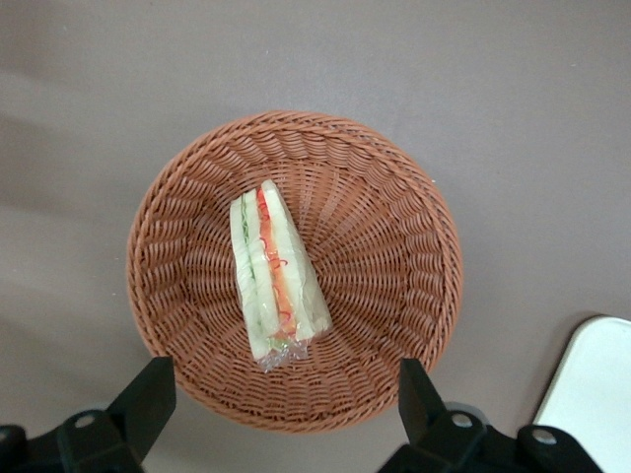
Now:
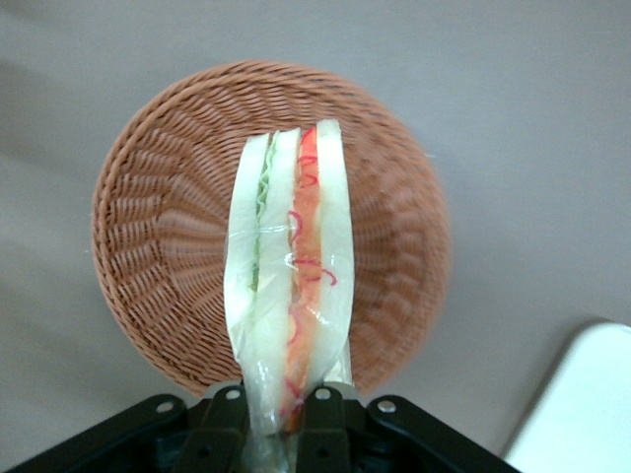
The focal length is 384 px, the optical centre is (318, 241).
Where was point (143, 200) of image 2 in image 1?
[171, 242]
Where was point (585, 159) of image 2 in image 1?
[569, 173]
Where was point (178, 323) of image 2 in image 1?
[211, 355]
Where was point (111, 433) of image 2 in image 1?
on the gripper
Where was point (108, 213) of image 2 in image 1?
[143, 258]
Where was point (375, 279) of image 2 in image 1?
[392, 296]
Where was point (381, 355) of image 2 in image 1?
hidden
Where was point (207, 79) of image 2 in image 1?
[231, 130]
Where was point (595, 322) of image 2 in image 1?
[592, 317]
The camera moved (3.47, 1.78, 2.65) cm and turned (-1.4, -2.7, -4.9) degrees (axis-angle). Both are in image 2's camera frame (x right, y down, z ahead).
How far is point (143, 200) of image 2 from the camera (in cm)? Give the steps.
Match in image 1: (171, 242)
Lens distortion: small
Without the rotation = (171, 242) rotated by (1.4, 2.7, 4.9) degrees = (192, 221)
Shift in x = 192 − 143 = 49 px
Pixels from centre = 192 − 318 = -126 px
Depth = (focal length × move right − pixels from centre × move ahead) ÷ shift = (384 × 3.47 − (-126) × 2.65) ÷ 49 = (1332.48 − (-333.9)) ÷ 49 = 1666.38 ÷ 49 = 34.0 cm
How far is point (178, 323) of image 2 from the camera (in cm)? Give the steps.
Match in image 1: (211, 355)
Lens distortion: small
Without the rotation = (211, 355) rotated by (1.4, 2.7, 4.9) degrees = (222, 335)
Shift in x = 222 − 178 = 44 px
Pixels from centre = 222 − 318 = -96 px
Depth = (focal length × move right − pixels from centre × move ahead) ÷ shift = (384 × 3.47 − (-96) × 2.65) ÷ 44 = (1332.48 − (-254.4)) ÷ 44 = 1586.88 ÷ 44 = 36.1 cm
